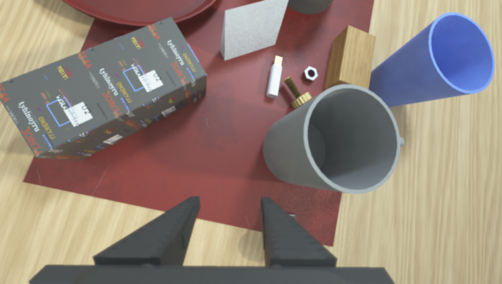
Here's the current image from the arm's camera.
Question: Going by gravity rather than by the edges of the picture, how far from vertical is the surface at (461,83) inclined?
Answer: 8 deg

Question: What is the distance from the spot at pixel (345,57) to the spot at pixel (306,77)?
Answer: 50 millimetres

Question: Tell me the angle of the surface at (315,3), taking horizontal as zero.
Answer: 89 deg

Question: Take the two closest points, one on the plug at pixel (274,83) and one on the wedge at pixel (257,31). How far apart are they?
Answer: 19 millimetres

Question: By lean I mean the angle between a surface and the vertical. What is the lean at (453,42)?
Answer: 8 deg

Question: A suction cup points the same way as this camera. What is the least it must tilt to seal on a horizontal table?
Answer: 15 deg

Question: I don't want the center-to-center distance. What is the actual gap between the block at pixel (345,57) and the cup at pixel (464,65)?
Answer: 17 millimetres

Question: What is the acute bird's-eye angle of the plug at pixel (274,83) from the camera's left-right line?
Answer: 80 deg

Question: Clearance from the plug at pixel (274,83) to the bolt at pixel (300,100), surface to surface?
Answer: 5 millimetres

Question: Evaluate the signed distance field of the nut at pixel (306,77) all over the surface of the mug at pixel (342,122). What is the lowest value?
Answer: 49 millimetres

